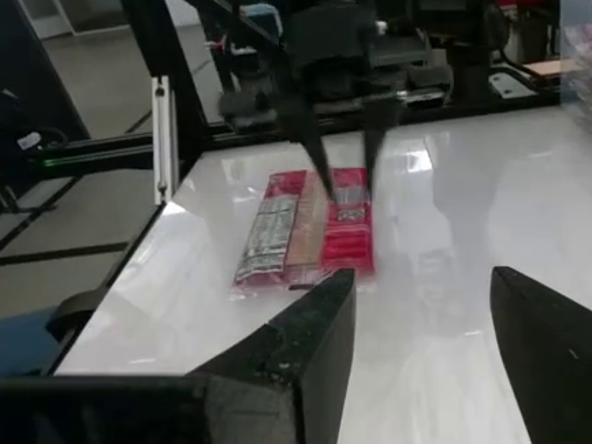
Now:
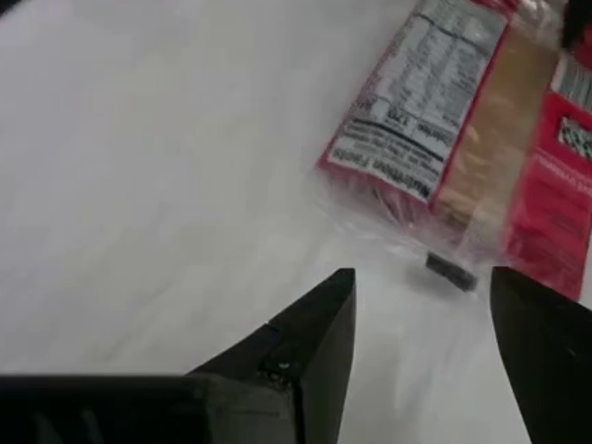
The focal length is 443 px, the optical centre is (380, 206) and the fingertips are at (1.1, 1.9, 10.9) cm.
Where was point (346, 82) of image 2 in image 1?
[237, 254]
